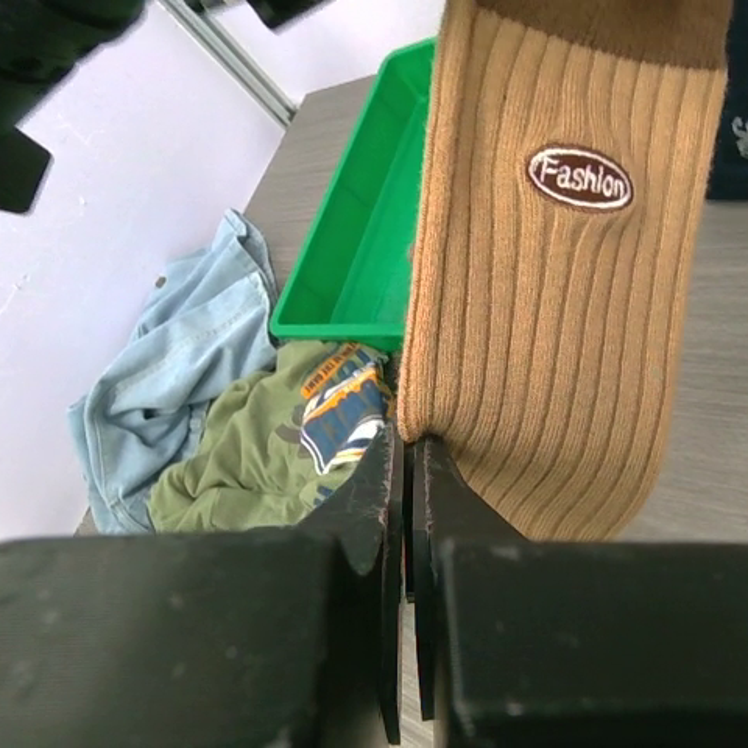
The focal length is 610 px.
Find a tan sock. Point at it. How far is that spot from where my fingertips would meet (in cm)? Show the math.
Where the fingertips would meet: at (413, 446), depth: about 14.9 cm
Tan sock: at (575, 112), depth: about 13.5 cm
Forward = object depth - fingertip depth = 13.5 - 14.9 = -1.4 cm
Right of the fingertips: about 3.6 cm
Down from the fingertips: about -7.6 cm
Distance = sqrt(forward^2 + right^2 + down^2) = sqrt((-1.4)^2 + 3.6^2 + (-7.6)^2) = 8.5 cm
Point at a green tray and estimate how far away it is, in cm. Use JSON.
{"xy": [348, 287], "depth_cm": 64.3}
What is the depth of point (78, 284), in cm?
76.8
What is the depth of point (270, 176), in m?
0.855
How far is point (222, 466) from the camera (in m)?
0.543
